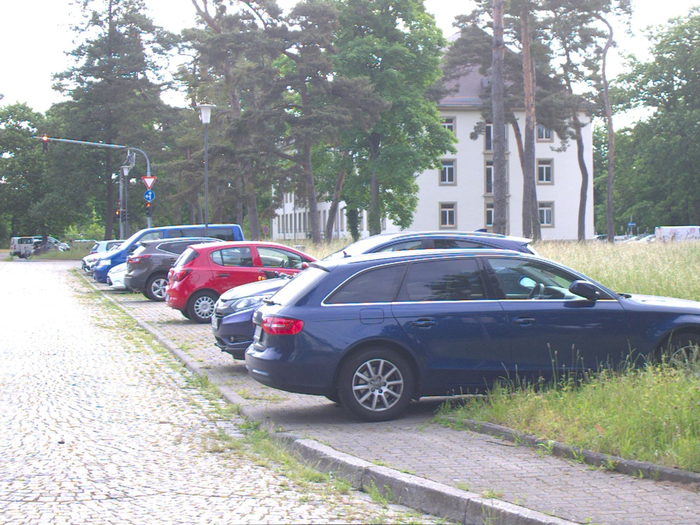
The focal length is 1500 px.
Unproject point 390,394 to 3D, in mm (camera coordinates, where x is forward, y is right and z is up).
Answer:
(12764, 340, -1116)

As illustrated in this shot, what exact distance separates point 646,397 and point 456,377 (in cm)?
235

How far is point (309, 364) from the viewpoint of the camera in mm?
12665

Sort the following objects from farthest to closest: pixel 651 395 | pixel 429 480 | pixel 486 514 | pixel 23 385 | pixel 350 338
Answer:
pixel 23 385 > pixel 350 338 > pixel 651 395 > pixel 429 480 > pixel 486 514

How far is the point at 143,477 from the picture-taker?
9964 millimetres

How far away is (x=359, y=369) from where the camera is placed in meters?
12.7

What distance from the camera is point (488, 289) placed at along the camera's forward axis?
13.1m

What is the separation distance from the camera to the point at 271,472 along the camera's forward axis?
34.6 feet

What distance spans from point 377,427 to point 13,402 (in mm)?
3973

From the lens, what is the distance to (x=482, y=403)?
11892 mm

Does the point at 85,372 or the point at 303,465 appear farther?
the point at 85,372

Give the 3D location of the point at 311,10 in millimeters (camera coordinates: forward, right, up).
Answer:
(69840, -1802, 11661)

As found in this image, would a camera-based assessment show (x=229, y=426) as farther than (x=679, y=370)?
Yes

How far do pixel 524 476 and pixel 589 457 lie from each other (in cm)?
58

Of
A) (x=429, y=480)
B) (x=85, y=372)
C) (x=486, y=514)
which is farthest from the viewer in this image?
(x=85, y=372)

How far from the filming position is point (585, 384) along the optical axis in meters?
11.8

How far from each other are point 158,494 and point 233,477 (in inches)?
32.4

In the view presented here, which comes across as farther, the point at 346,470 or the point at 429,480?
the point at 346,470

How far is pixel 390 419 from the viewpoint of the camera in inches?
500

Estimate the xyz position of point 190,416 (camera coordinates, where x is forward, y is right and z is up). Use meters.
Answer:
(13.95, -1.48, -1.42)

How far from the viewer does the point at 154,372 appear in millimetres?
17958

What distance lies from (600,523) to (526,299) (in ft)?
20.6

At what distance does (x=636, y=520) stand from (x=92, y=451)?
4.73m
